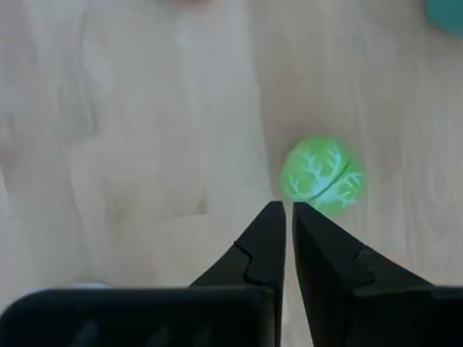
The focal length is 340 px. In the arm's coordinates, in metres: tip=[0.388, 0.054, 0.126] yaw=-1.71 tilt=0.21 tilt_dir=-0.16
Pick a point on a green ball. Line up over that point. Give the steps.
Green ball: pixel (322, 174)
Going straight down, the gripper lands at: (274, 161)
Error right in the picture: about 0.026 m
Error up in the picture: about -0.001 m
Picture right, in the arm's axes = (cos(yaw), sin(yaw)) = (cos(-1.71), sin(-1.71)) = (-0.139, -0.990)
Picture up, in the arm's axes = (-sin(yaw), cos(yaw)) = (0.990, -0.139)
Move = error right * picture right + error up * picture up = 0.026 * (-0.139, -0.990) + (-0.001) * (0.990, -0.139) = (-0.005, -0.026) m
Goal = tip + move = (0.388, 0.054) + (-0.005, -0.026) = (0.383, 0.028) m
Distance to move = sqrt((-0.005)^2 + (-0.026)^2) = 0.026 m
Lined up before moving (within 0.02 m)? 0.026 >= 0.02, so no
